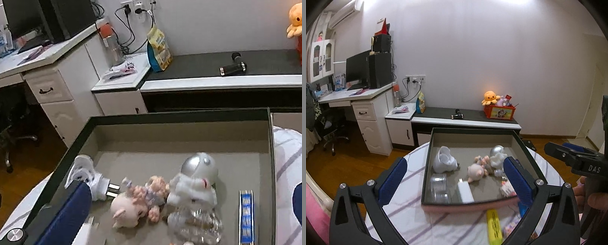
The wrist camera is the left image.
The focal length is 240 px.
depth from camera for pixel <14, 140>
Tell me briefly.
Somewhere near 1.88 metres.
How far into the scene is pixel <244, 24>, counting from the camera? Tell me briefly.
Somewhere near 1.12 metres.
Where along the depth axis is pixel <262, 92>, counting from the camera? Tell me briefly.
Around 0.96 metres.
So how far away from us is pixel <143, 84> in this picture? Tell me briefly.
The camera is 1.22 metres from pixel <143, 84>.
